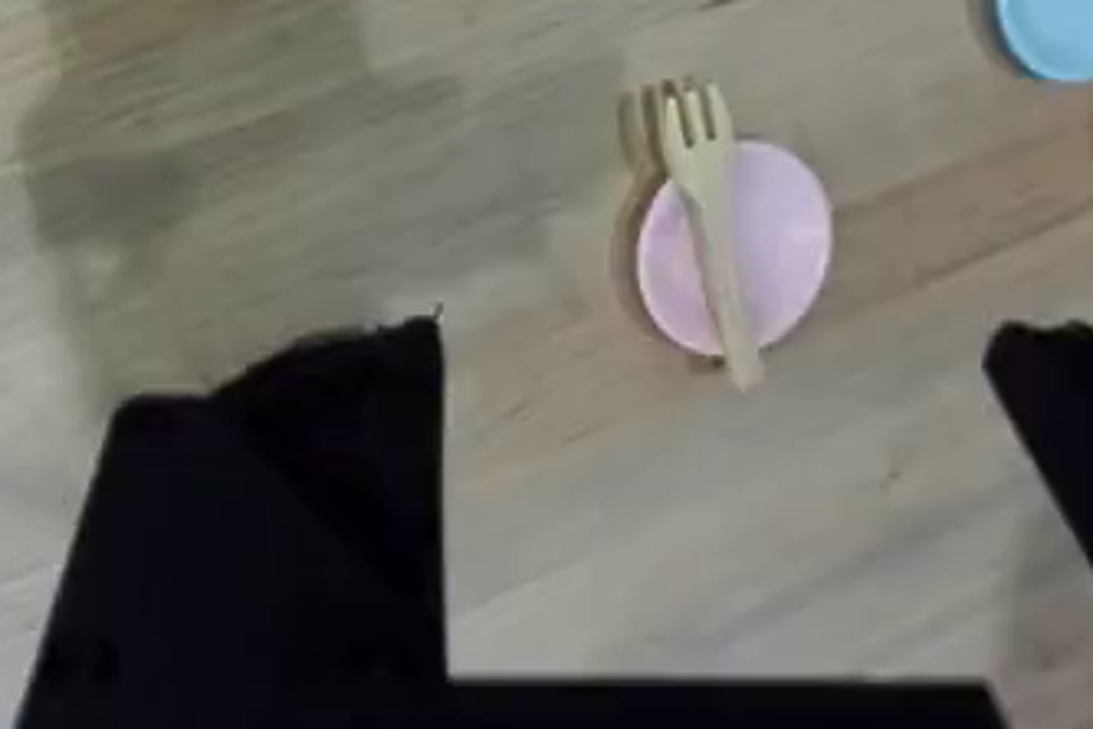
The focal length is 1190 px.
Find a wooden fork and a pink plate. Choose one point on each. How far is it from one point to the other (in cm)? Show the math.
Wooden fork: pixel (694, 136), depth: about 41.2 cm
Pink plate: pixel (779, 198), depth: about 43.7 cm
Offset across the image: about 4.2 cm
Depth offset = 43.7 - 41.2 = 2.5 cm
Total distance = sqrt(offset across the image^2 + depth offset^2) = sqrt(4.2^2 + 2.5^2) = 4.9 cm
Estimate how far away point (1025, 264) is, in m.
0.490
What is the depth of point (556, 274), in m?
0.424
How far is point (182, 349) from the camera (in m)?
0.388
